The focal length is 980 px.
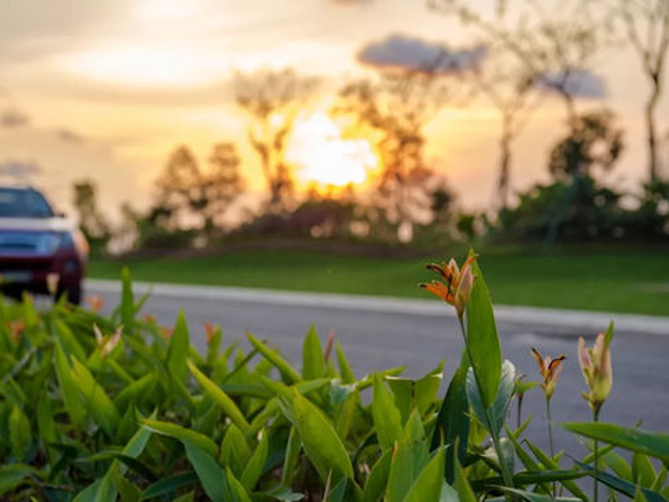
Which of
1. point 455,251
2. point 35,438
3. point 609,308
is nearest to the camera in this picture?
point 35,438

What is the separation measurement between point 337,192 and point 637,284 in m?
25.6

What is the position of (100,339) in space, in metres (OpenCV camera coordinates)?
(-0.90, 0.34, 3.75)

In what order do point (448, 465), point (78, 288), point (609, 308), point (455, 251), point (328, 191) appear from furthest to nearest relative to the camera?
point (328, 191) > point (455, 251) > point (609, 308) > point (78, 288) > point (448, 465)

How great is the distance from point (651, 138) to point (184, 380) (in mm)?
35949

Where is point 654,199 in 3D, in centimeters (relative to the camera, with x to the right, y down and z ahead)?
(1042, -168, 3189)

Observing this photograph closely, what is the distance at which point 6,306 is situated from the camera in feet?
22.8

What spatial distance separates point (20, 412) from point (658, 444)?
2.97 metres

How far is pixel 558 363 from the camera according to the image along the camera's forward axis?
236cm

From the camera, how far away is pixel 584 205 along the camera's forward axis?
32.9 meters

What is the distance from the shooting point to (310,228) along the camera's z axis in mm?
39243

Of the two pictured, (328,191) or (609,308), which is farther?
(328,191)

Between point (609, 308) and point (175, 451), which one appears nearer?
point (175, 451)

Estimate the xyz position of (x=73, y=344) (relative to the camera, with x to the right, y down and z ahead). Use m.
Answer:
(-1.22, 0.43, 4.54)

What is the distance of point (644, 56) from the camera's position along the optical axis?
38.9 meters

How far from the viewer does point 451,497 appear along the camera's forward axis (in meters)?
2.01

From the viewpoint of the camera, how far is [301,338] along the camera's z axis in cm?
1238

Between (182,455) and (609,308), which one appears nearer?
(182,455)

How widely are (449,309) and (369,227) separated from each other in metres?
22.0

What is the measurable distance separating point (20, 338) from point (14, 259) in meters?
8.35

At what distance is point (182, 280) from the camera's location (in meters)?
27.5

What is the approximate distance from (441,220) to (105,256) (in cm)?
1500

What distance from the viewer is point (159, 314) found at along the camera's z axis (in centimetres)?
1579
